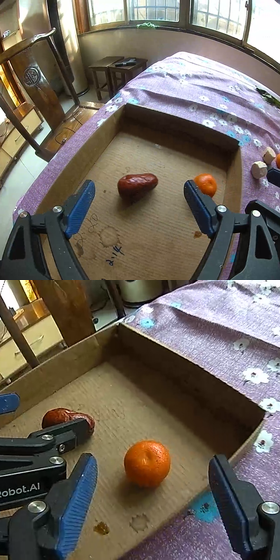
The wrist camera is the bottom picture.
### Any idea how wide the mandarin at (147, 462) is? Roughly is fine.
Probably around 3 cm.

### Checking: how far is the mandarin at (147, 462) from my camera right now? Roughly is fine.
The camera is 17 cm from the mandarin at (147, 462).

